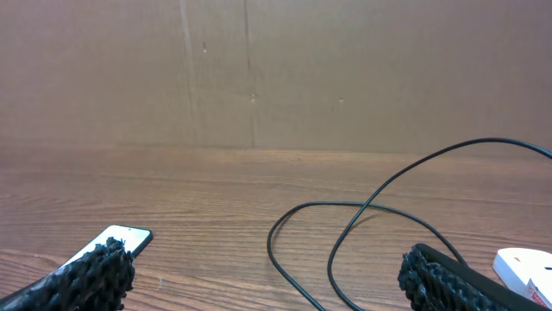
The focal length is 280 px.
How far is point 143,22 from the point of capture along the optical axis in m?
0.605

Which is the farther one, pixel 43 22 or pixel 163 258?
pixel 43 22

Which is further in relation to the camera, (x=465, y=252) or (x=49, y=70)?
(x=49, y=70)

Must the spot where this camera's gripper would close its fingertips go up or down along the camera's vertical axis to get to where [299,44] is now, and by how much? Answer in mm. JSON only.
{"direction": "up", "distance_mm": 253}

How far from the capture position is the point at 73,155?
68.0 cm

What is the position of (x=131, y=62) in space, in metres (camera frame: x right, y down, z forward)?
(-0.330, -0.213, 0.647)

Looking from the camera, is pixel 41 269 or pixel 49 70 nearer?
pixel 41 269

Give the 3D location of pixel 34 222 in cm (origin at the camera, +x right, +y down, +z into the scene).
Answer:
(-37.8, 10.8, 43.7)

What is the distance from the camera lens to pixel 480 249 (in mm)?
336

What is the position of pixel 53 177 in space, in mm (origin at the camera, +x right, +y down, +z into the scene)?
(-457, 49, 577)

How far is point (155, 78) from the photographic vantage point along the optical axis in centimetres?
64.8

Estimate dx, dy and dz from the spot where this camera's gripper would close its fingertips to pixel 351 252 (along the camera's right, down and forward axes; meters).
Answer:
(0.096, 0.086, 0.248)

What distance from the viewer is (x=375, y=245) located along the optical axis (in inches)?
13.83

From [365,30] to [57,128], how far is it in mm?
822

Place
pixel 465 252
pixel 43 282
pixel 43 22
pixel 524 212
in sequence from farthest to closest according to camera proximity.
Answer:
pixel 43 22, pixel 524 212, pixel 465 252, pixel 43 282

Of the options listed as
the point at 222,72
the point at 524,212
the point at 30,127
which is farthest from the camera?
the point at 30,127

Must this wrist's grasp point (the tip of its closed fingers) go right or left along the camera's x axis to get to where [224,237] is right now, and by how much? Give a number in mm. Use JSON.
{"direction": "left", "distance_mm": 67}

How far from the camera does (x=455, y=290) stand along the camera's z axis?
0.231 ft

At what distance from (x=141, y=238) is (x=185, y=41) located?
1.386 feet

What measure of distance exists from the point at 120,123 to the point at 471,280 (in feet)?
2.597

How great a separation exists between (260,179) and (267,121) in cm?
16.1

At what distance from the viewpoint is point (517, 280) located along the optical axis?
27.3 centimetres

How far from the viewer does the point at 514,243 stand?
34.1 cm

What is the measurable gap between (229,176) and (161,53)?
327 millimetres

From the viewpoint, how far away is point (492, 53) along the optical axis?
49.3 centimetres

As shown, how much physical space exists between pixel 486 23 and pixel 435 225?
36.7cm

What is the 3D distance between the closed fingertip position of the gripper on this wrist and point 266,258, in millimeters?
265
